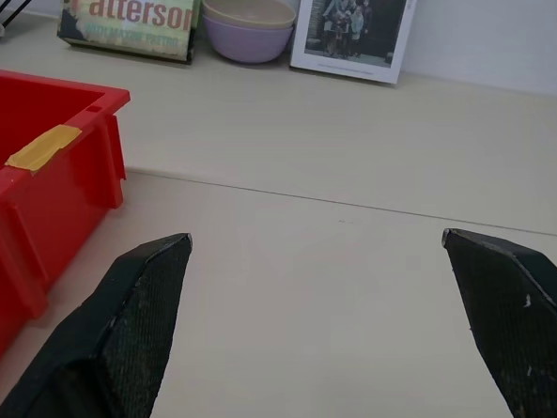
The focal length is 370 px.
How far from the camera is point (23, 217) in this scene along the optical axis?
16.1 cm

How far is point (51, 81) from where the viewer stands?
0.754ft

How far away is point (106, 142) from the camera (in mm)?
213

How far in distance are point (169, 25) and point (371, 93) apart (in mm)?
288

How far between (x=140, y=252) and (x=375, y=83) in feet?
1.809

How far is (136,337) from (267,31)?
509 mm

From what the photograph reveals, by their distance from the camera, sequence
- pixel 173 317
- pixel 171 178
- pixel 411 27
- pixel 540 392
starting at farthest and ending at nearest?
pixel 411 27 → pixel 171 178 → pixel 173 317 → pixel 540 392

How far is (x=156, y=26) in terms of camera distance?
0.476 metres

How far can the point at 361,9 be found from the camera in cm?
52.4

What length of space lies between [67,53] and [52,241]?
40.0 cm

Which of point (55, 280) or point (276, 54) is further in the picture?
point (276, 54)

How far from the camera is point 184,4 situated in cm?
47.5

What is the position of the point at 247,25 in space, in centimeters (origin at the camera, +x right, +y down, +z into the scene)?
(-4.1, -24.4, 49.0)

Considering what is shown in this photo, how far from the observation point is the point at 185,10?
476mm

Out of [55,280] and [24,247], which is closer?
[24,247]

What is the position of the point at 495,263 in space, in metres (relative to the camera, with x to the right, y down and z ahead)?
(0.047, 0.012, 0.079)

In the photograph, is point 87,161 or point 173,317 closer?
point 173,317

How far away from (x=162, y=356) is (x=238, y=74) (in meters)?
0.480

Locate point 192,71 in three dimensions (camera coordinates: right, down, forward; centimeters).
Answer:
(-11.5, -18.2, 49.2)

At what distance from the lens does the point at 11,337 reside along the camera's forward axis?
0.174 meters

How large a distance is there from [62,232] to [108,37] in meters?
0.380

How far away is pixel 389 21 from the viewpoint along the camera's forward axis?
529 millimetres

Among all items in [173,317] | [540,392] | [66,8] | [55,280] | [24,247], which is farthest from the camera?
[66,8]
